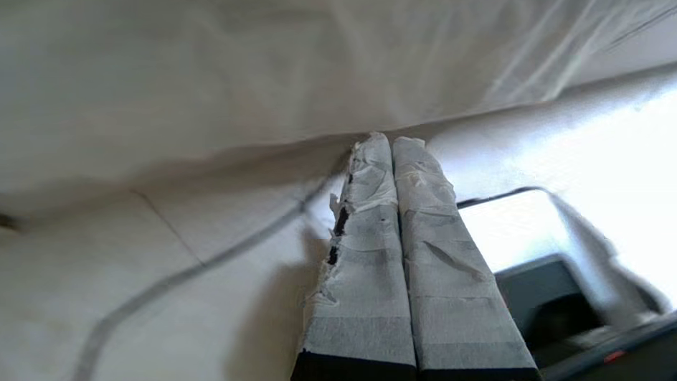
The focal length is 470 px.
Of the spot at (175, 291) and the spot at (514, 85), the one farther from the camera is the spot at (175, 291).
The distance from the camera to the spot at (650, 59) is 32.9 inches.
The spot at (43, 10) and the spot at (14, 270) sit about 21.1 inches from each other.
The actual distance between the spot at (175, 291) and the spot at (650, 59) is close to 36.2 inches.
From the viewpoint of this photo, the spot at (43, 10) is 10.6 inches away.
